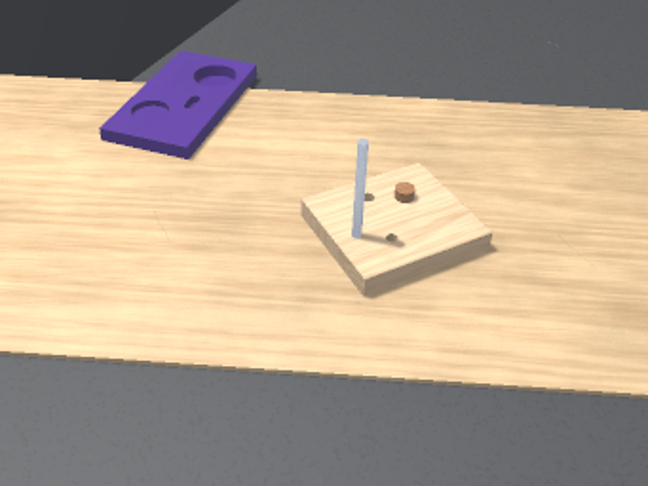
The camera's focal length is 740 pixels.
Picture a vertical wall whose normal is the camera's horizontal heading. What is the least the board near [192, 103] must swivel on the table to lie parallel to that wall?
72°
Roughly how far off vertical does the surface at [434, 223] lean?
90°
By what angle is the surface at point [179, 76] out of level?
0°
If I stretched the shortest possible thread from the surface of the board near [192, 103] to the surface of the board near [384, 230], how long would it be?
0.090 m
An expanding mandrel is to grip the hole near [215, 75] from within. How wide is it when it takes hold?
0.031 m
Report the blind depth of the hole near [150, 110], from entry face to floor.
0.004 m
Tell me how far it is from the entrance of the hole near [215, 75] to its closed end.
0.009 m
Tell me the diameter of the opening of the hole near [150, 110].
0.026 m
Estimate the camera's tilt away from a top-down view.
48°
